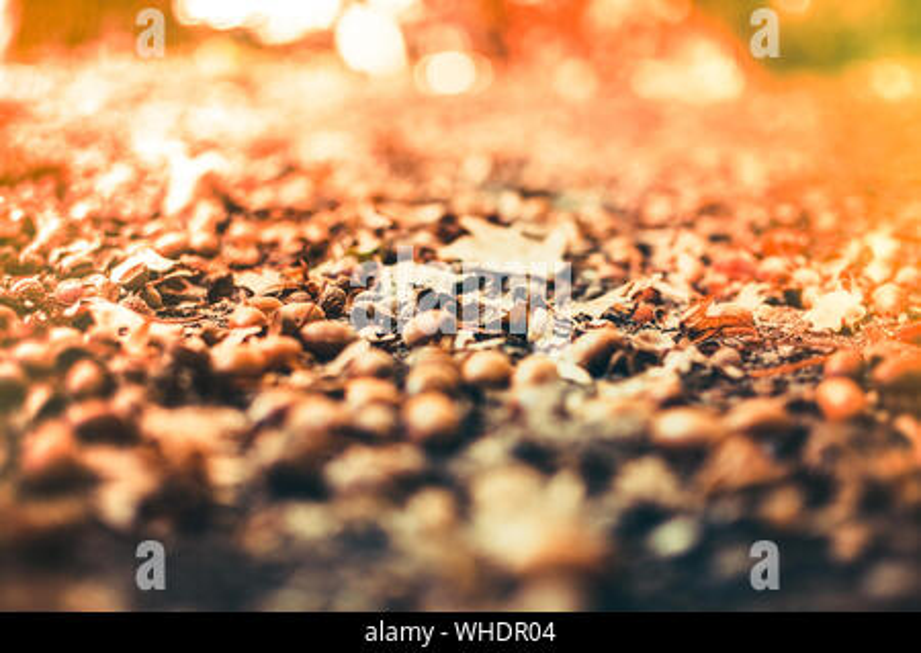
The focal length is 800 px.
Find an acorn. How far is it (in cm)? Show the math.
Location: (686, 428)
Opposite edges: (653, 428), (723, 428)
Apparent size = 723 - 653 = 70 px
Real size ≈ 2.1 cm
Depth = focal length · real size / apparent size = 800 · 2.1 / 70 = 24.0 cm
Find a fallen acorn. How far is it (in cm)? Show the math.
Location: (737, 465)
Opposite edges: (698, 473), (776, 463)
Apparent size = √((776 - 698)² + (473 - 463)²) = 79 px
Real size ≈ 2.3 cm
Depth = focal length · real size / apparent size = 800 · 2.3 / 79 = 23.3 cm
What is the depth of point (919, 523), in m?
0.23
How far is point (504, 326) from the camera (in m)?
0.33
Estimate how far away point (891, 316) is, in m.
0.35
